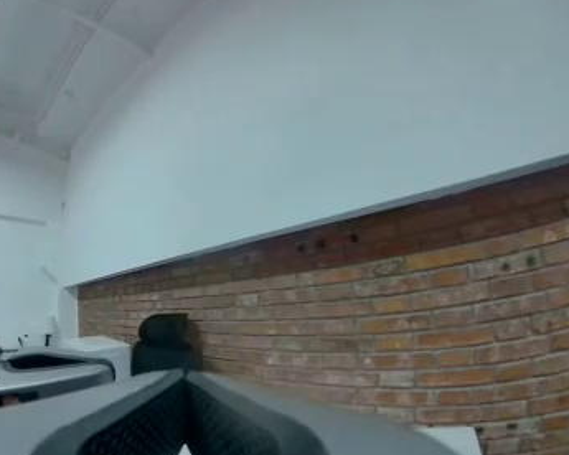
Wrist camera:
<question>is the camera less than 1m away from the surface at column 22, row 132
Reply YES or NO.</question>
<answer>NO</answer>
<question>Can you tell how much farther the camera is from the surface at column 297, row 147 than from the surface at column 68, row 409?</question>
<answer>0.800m</answer>
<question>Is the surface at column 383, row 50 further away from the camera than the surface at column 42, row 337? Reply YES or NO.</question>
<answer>NO</answer>
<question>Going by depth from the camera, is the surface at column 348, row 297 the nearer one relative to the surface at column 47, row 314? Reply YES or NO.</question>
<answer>YES</answer>
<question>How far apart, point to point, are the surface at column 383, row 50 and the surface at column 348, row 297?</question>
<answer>0.815m</answer>
